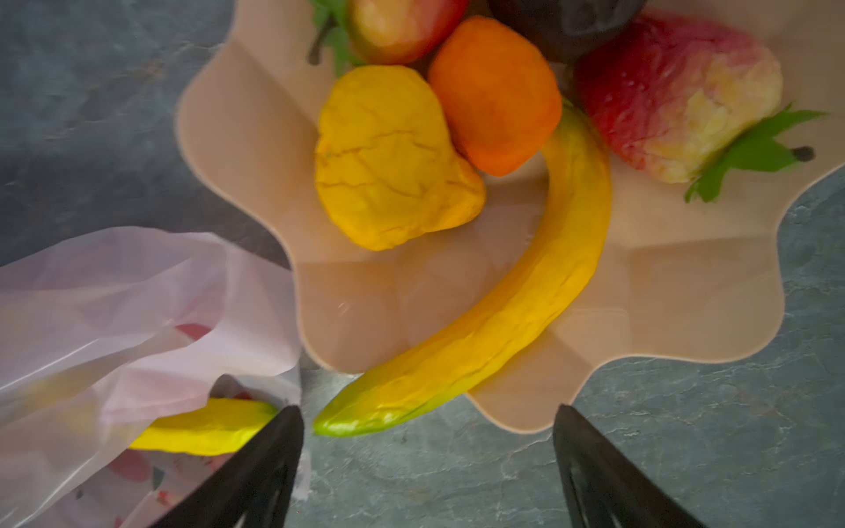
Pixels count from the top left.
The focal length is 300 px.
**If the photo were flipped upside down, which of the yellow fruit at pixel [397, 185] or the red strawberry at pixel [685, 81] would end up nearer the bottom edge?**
the red strawberry

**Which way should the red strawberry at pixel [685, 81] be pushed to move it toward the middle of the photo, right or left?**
left

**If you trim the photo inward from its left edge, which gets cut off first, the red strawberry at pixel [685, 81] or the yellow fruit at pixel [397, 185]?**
the yellow fruit

